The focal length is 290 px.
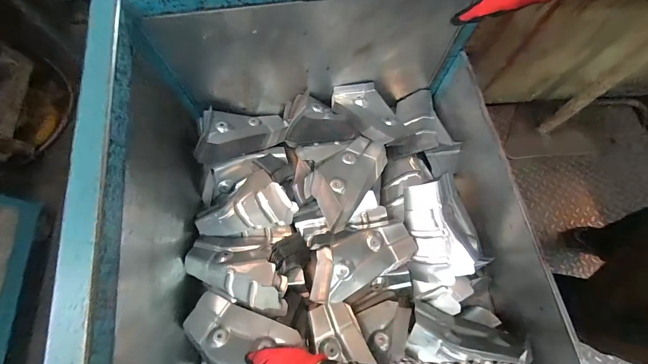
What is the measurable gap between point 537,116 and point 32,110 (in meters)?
2.43

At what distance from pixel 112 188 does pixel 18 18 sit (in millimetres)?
2001

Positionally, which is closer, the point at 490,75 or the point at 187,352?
the point at 187,352

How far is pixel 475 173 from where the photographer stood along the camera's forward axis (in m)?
0.72

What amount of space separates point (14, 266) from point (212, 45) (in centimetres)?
144.0

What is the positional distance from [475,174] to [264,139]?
52.0cm

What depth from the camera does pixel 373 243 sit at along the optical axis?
579mm

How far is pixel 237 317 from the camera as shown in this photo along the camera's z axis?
51.4cm

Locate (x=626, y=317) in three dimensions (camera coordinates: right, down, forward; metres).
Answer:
(0.454, 0.203, 0.438)

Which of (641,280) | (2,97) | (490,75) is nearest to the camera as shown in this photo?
(641,280)

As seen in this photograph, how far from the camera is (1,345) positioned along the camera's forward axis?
1147mm

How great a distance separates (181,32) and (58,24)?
1.85m

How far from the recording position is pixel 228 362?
46.6cm

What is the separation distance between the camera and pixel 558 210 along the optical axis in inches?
41.65

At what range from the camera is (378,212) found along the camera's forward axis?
0.64 m

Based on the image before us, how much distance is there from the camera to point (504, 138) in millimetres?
1159

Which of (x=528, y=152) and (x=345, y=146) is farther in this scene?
(x=528, y=152)

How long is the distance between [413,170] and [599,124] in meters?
0.98

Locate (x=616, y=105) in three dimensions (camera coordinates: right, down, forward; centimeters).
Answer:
(116.0, -30.3, 115.4)

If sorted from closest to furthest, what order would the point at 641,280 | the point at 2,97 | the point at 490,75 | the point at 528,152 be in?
the point at 641,280 < the point at 490,75 < the point at 528,152 < the point at 2,97

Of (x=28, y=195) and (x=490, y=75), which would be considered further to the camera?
(x=28, y=195)

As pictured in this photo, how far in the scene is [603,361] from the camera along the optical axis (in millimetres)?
564

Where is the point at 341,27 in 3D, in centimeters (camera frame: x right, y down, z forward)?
(3.2, -28.4, 53.3)
